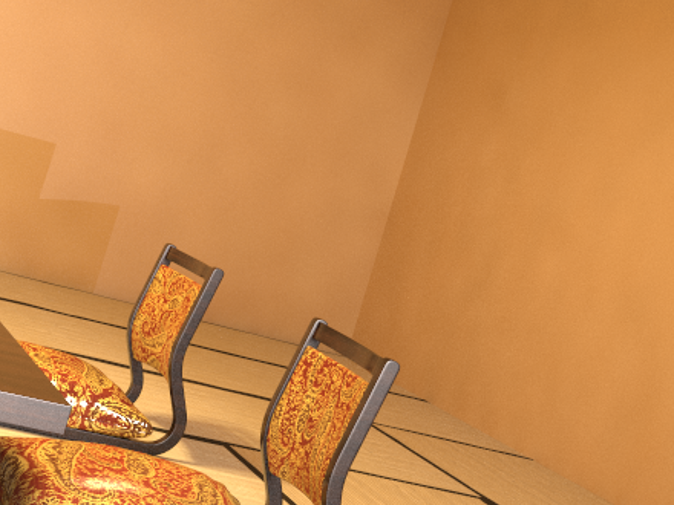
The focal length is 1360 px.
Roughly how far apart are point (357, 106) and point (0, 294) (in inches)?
94.1

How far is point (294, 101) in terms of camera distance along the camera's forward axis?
7.24 metres

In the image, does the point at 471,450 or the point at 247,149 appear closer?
the point at 471,450

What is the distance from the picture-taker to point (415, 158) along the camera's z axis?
293 inches

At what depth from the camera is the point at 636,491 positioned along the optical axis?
5.22 metres

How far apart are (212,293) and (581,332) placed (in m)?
2.48

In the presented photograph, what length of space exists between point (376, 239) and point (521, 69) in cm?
138

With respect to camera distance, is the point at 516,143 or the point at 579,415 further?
the point at 516,143

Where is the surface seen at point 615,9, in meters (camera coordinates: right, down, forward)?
(1.24, -1.08, 6.12)

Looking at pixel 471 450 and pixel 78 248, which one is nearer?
pixel 471 450

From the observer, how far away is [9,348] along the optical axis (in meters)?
2.62

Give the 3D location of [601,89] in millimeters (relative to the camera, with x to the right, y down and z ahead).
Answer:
(1162, -721, 6063)

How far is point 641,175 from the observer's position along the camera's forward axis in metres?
5.67

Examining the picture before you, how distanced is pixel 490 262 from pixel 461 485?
1.98m

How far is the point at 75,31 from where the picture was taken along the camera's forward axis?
671 cm

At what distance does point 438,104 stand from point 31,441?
15.8ft

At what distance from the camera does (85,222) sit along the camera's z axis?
22.6 ft

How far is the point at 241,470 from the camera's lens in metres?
3.88

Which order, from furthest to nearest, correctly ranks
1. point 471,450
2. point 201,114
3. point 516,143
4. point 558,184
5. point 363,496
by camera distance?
point 201,114 > point 516,143 > point 558,184 > point 471,450 > point 363,496

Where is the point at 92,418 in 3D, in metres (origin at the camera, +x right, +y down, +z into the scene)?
(-0.65, 0.44, 3.58)

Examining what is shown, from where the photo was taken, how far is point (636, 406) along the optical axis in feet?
17.5

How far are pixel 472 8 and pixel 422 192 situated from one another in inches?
40.2

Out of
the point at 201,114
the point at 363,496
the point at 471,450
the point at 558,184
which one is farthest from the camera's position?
the point at 201,114
